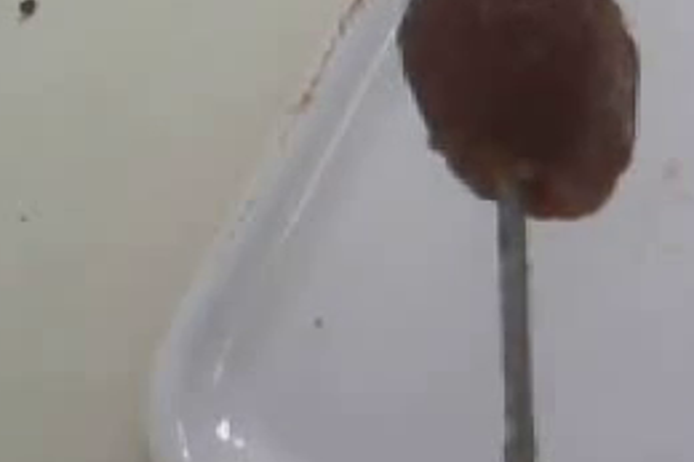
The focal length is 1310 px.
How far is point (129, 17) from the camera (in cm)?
30.5
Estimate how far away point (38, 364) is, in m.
0.276
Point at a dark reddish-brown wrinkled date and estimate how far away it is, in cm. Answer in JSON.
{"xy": [516, 41], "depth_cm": 10.7}
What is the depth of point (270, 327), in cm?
25.8
